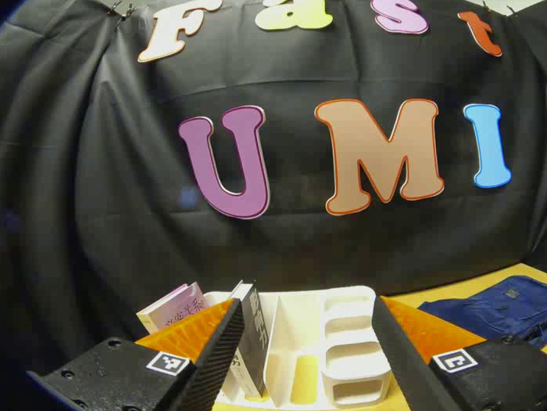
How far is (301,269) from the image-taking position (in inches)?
27.27

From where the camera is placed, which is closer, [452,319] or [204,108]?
[452,319]

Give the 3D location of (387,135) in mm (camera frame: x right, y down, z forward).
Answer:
(277, -195, 548)

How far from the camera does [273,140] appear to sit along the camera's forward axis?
594mm

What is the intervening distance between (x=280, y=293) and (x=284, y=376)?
206 mm

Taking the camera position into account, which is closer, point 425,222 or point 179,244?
point 425,222

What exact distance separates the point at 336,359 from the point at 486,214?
66.6 centimetres

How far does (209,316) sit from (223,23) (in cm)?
86.3

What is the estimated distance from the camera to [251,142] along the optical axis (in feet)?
1.645

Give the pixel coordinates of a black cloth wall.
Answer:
(66,206)

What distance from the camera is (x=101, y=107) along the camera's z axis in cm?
58.2

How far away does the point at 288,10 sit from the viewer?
0.559 metres

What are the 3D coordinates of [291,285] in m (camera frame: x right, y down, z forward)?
(0.047, 0.271, 0.713)

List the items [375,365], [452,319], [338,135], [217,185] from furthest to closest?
1. [217,185]
2. [338,135]
3. [452,319]
4. [375,365]

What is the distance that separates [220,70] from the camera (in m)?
0.594

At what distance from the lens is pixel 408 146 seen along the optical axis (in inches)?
21.58

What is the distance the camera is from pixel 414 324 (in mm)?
98

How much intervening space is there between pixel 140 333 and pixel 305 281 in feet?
1.875
